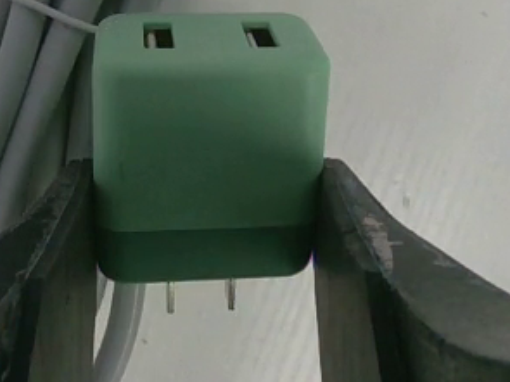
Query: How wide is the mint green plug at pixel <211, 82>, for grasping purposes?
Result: Probably around 3.9cm.
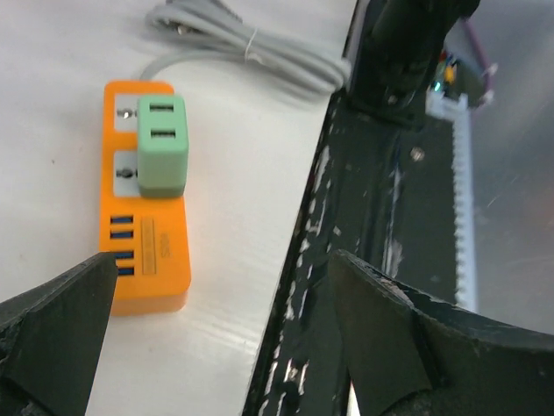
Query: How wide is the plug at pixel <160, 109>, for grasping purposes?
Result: Probably around 2.5cm.
